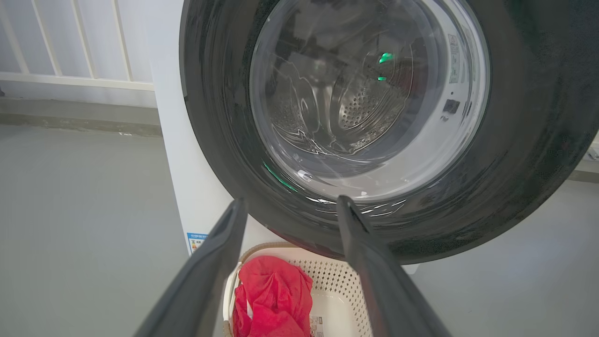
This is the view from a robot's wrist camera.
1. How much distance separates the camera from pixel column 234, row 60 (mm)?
307 mm.
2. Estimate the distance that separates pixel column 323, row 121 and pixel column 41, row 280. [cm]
68.7 cm.
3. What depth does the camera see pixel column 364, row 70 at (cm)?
36.3 cm.
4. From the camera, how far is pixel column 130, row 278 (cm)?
51.0 cm.
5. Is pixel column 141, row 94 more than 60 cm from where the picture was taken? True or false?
True.
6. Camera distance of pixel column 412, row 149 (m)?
0.418 m.
